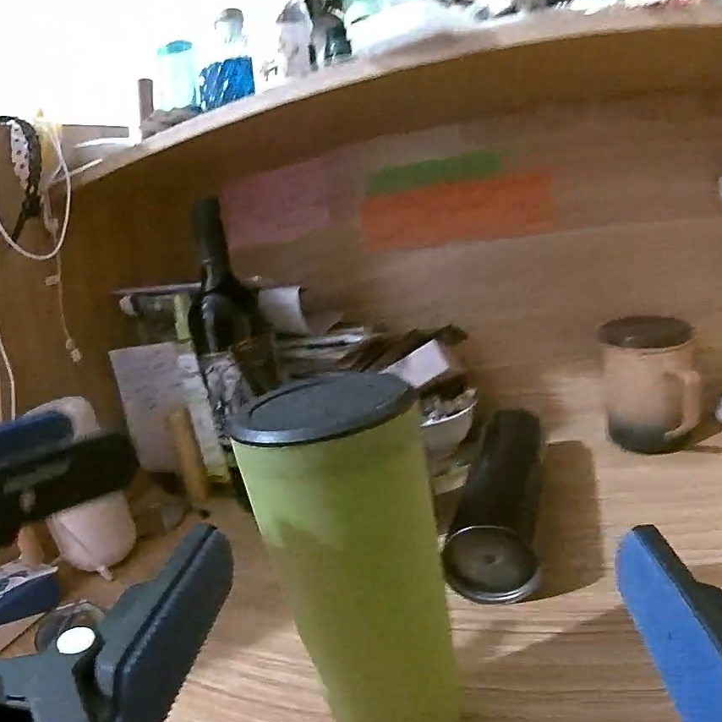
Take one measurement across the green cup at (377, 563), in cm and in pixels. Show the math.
Actual size ≈ 5.7 cm
Opposite edges: (281, 580), (438, 553)
Size in pixels = √((438 − 281)² + (580 − 553)²) = 159 px
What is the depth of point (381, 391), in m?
0.17
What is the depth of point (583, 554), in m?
0.35
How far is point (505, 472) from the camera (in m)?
0.37
